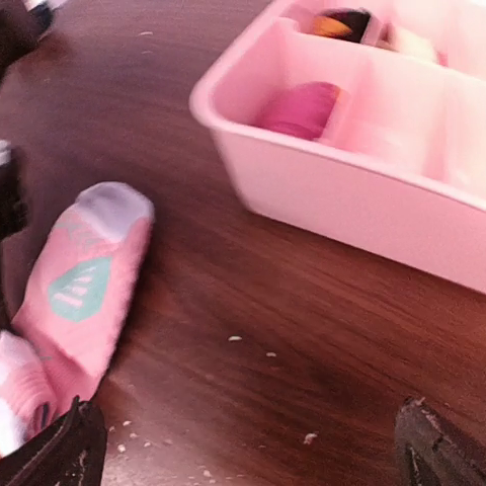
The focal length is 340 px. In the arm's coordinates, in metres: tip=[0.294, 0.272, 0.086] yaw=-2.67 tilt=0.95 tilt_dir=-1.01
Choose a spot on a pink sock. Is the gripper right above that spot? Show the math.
Pink sock: at (72, 313)
Spot straight below the gripper: (269, 423)
Gap right in the picture ≈ -0.109 m
Gap up in the picture ≈ 0.057 m
Picture right, in the arm's axes = (cos(yaw), sin(yaw)) = (cos(-2.67), sin(-2.67)) = (-0.891, -0.454)
Picture up, in the arm's axes = (-sin(yaw), cos(yaw)) = (0.454, -0.891)
Move = gap right × picture right + gap up × picture up = -0.109 × (-0.891, -0.454) + 0.057 × (0.454, -0.891) = (0.123, -0.001) m
Goal = tip + move = (0.294, 0.272) + (0.123, -0.001) = (0.417, 0.271) m
Length of the move = √(0.123² + (-0.001)²) = 0.123 m
Lined up (within 0.02 m)? 0.123 ≥ 0.02, so no
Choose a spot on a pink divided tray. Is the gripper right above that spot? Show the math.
Pink divided tray: at (466, 169)
Spot straight below the gripper: (269, 423)
Gap right in the picture ≈ 0.151 m
Gap up in the picture ≈ 0.147 m
Picture right, in the arm's axes = (cos(yaw), sin(yaw)) = (cos(-2.67), sin(-2.67)) = (-0.891, -0.454)
Picture up, in the arm's axes = (-sin(yaw), cos(yaw)) = (0.454, -0.891)
Move = gap right × picture right + gap up × picture up = 0.151 × (-0.891, -0.454) + 0.147 × (0.454, -0.891) = (-0.068, -0.200) m
Goal = tip + move = (0.294, 0.272) + (-0.068, -0.200) = (0.226, 0.072) m
Length of the move = √((-0.068)² + (-0.200)²) = 0.211 m
Lined up (within 0.02 m)? 0.211 ≥ 0.02, so no
